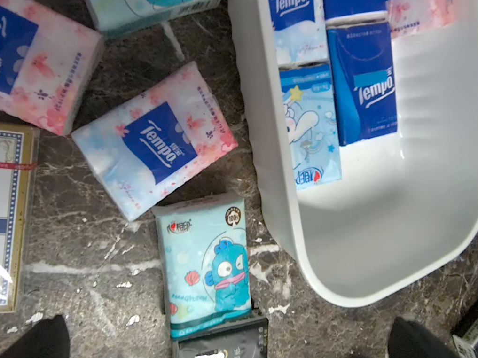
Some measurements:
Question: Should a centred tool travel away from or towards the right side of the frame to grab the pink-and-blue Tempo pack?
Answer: away from

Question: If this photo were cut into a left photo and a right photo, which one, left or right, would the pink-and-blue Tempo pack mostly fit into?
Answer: left

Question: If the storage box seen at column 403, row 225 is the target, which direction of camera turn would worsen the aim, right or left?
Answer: left

